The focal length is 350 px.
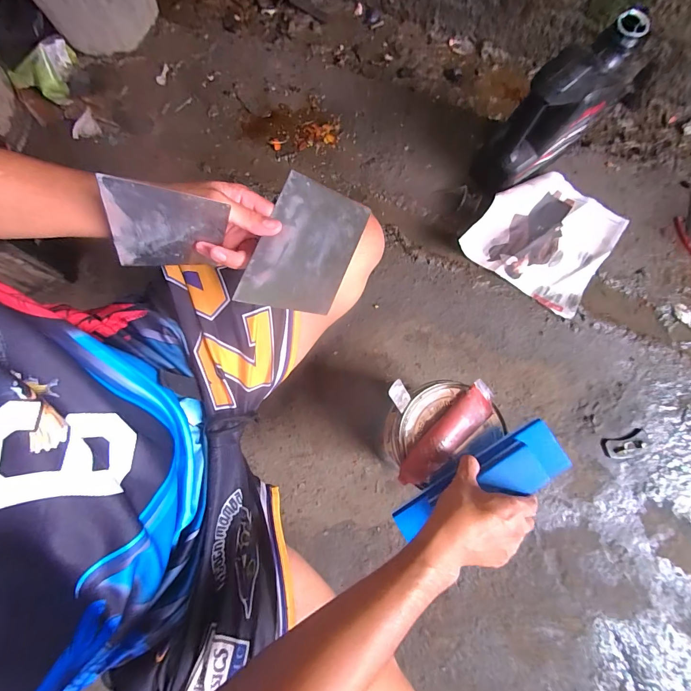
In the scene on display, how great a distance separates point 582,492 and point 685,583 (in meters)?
0.231

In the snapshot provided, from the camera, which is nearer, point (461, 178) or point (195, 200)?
point (195, 200)

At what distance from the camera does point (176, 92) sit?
32.29 inches

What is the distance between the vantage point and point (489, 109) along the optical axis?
0.841 m

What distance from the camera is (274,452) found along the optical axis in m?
0.694

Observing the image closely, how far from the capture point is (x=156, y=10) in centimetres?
83.3

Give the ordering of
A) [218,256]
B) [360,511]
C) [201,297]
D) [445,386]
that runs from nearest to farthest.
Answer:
[218,256] → [201,297] → [445,386] → [360,511]

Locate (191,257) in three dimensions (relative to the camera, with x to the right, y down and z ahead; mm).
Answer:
(-168, -97, 385)

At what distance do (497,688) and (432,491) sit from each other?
477mm

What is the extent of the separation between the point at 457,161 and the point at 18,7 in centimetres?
109.9

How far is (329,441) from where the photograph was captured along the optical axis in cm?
70.1

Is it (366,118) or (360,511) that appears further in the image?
(366,118)

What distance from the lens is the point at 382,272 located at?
2.488 ft

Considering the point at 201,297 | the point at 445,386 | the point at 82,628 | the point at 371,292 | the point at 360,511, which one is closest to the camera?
the point at 82,628

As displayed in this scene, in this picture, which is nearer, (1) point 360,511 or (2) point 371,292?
(1) point 360,511

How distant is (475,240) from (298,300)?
533 millimetres

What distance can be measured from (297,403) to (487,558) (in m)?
0.438

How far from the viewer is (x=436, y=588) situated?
0.336m

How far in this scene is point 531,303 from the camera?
29.17 inches

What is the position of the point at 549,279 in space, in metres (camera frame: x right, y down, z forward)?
(0.427, -0.140, 0.743)

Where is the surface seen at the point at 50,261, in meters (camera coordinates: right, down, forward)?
(-0.593, -0.169, 0.704)

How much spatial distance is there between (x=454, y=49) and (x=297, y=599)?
1162mm

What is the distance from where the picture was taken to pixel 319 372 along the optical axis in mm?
726
